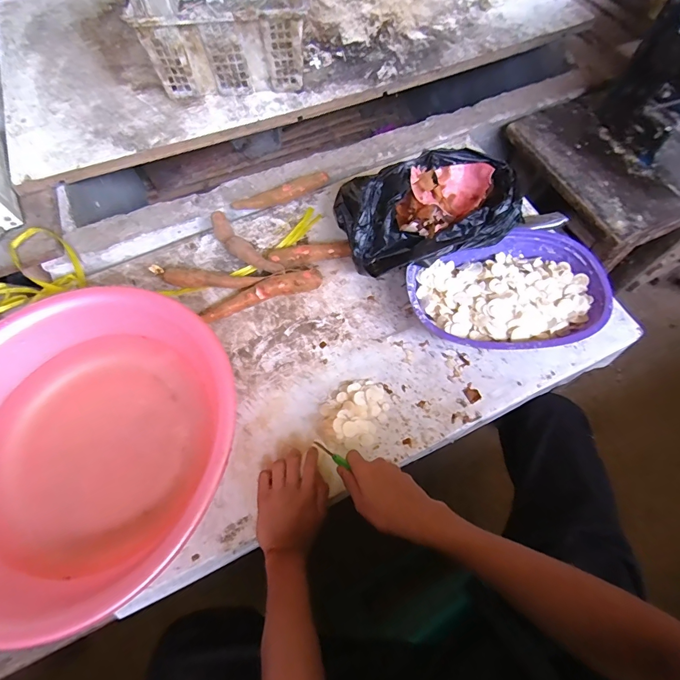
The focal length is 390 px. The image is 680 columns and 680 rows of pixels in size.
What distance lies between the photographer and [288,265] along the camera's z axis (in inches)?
27.09

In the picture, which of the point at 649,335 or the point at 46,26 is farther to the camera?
the point at 649,335

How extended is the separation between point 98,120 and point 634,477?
166.9cm

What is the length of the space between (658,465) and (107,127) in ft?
5.49

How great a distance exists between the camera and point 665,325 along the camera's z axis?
1.24 m

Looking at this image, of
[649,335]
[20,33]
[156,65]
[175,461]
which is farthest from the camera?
[649,335]

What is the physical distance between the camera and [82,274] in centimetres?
70.7

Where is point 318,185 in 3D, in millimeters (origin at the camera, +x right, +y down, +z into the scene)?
(-43, -312, 778)

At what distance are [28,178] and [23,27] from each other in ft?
1.89

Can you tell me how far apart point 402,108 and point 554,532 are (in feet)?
5.63

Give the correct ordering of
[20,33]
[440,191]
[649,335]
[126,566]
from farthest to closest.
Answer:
1. [649,335]
2. [20,33]
3. [440,191]
4. [126,566]

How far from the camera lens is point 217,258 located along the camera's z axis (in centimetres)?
73.1

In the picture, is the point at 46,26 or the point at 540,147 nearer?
the point at 540,147

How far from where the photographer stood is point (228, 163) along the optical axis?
1.58 m

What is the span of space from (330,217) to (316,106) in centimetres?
29.9

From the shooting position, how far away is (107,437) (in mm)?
578

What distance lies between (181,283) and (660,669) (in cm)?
74.7

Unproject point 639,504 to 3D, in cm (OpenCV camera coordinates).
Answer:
(86.4, 47.4, 111.5)

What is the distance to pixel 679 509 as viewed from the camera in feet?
3.56

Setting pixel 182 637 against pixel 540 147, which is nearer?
pixel 182 637

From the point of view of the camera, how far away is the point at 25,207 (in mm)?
756

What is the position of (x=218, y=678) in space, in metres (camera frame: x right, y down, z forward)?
(-0.164, 0.457, 0.520)

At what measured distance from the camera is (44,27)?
100.0 cm
